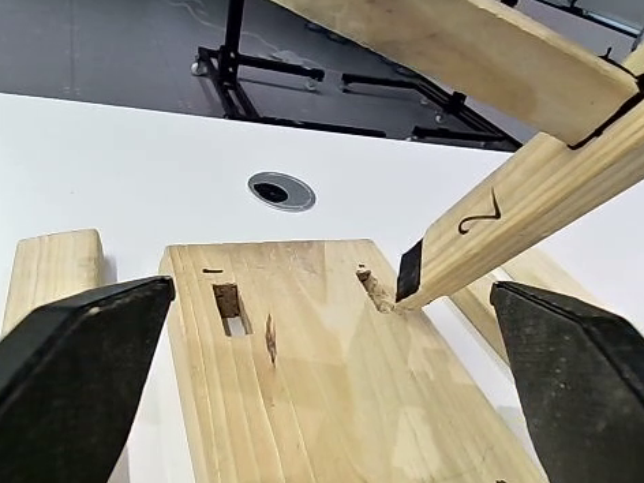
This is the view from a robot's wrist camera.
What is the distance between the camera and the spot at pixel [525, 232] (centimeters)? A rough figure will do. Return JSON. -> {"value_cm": 16}
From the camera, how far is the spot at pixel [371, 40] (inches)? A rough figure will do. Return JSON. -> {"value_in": 5}
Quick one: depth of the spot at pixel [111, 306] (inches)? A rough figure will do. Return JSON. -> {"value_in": 3}
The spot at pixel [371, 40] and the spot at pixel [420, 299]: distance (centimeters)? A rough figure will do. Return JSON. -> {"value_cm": 13}
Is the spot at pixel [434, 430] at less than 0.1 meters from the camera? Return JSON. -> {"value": false}
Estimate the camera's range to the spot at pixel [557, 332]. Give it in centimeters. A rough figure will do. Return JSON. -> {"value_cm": 7}
